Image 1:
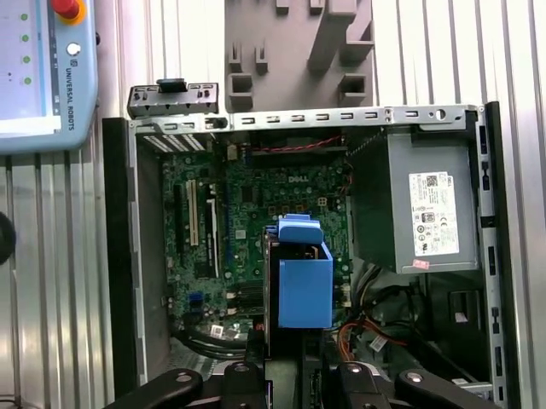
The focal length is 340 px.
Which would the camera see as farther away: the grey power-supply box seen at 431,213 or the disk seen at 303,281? the grey power-supply box
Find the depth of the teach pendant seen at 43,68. 43.0 cm
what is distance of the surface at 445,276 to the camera 41.1 cm
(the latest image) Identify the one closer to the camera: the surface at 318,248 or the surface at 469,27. the surface at 318,248
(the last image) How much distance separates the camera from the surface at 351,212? 46.1 cm
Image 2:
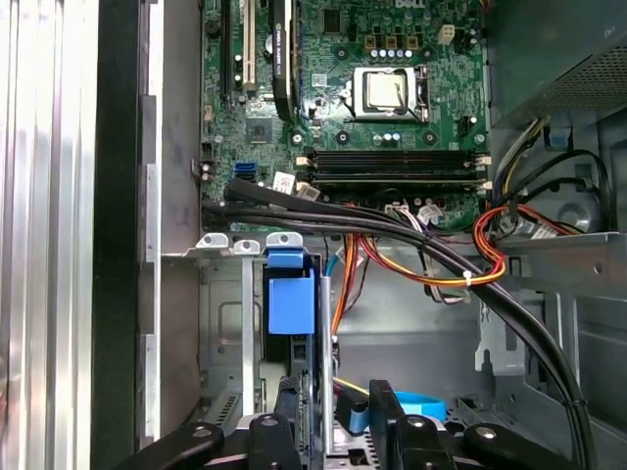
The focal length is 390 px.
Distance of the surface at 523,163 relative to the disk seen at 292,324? 27.2 cm
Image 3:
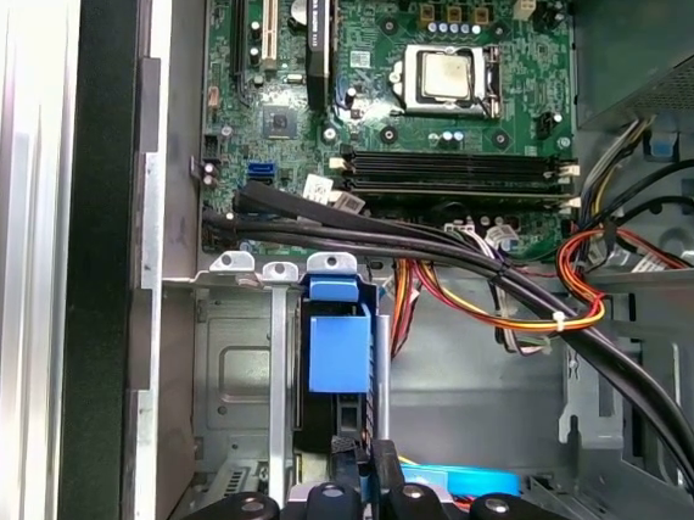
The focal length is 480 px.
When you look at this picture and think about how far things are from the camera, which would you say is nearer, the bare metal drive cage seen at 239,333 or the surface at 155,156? the surface at 155,156
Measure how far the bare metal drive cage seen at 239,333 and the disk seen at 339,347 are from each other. 16.5 cm
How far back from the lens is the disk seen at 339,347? 16.4 cm
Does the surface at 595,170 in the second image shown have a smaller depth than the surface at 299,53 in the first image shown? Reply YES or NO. YES
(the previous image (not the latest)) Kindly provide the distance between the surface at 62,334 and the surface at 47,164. 15.2 cm
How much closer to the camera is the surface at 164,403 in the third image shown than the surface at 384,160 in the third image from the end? 9.2 cm
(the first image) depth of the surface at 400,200 31.5 cm
